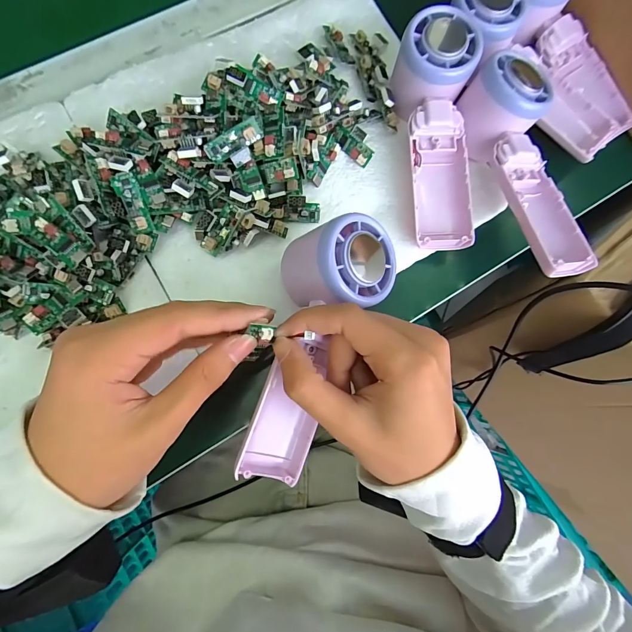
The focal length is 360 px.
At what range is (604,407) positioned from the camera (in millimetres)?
391

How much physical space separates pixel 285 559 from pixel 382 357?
0.220 metres

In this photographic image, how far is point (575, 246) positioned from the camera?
25.2 cm

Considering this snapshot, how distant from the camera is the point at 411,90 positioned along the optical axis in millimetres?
274

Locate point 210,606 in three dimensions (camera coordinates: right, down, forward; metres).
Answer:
(-0.082, 0.227, 0.284)

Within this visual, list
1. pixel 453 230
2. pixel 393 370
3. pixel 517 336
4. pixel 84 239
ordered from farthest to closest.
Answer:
pixel 517 336 → pixel 453 230 → pixel 84 239 → pixel 393 370

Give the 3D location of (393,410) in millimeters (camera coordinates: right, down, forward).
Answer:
(39, 47, 182)

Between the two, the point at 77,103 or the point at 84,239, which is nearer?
the point at 84,239

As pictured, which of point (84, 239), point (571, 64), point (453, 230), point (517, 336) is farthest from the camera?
point (517, 336)

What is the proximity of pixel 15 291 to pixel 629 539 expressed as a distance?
69.7 centimetres

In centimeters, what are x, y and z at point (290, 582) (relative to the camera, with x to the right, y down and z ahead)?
(-2.0, 21.1, 28.8)

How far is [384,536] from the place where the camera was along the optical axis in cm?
31.1

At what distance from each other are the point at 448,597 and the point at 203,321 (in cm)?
30.8

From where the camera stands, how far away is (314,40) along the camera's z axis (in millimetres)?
305

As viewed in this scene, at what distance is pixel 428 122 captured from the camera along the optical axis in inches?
10.47

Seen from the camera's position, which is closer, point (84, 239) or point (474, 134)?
point (84, 239)

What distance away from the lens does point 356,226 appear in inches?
8.50

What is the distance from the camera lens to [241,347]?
0.647 ft

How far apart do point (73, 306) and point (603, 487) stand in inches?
23.79

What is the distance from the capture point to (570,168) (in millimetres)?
301

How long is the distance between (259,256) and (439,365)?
153mm

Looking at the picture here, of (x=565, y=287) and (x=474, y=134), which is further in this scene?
(x=565, y=287)

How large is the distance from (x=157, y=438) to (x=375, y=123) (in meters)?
0.275
